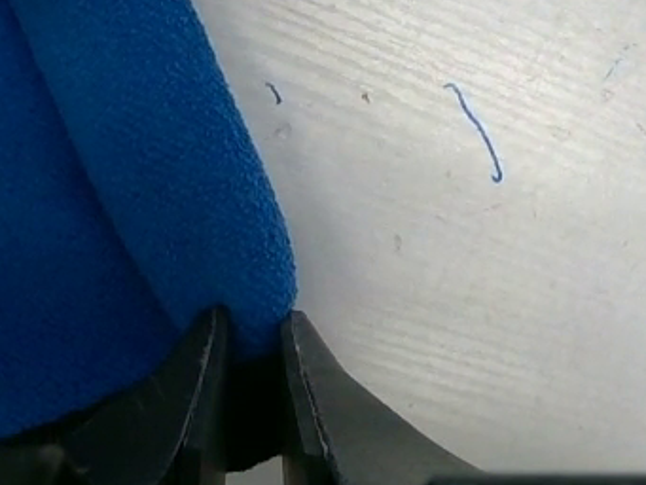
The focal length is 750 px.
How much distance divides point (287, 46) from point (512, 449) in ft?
0.341

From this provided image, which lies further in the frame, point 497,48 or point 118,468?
point 497,48

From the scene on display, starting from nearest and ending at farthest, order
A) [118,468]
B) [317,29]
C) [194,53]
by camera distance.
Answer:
[118,468] → [194,53] → [317,29]

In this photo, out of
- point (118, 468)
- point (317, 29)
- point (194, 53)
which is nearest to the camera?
point (118, 468)

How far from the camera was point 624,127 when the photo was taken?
0.168 m

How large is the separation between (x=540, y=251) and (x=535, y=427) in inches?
1.59

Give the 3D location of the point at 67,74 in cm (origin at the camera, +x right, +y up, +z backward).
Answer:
(-4.8, 3.1, -13.5)

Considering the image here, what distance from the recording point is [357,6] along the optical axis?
160mm

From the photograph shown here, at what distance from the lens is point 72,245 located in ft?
0.470

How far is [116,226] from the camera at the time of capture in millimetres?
141

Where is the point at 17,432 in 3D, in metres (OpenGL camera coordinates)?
(-0.062, -0.039, -0.146)

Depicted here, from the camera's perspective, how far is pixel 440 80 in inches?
6.43

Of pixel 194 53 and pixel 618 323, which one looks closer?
pixel 194 53

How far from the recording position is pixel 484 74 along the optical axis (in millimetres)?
164

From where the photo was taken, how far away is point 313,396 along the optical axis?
3.98 inches

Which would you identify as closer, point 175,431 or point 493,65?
point 175,431

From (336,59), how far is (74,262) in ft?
0.228

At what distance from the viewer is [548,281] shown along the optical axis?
0.558 ft

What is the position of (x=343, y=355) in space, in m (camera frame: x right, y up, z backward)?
(0.004, -0.025, -0.168)

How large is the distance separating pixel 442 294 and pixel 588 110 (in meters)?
0.051

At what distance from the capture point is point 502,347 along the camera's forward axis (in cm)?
17.1

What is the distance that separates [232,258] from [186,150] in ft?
0.071

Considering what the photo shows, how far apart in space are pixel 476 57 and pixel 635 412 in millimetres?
88
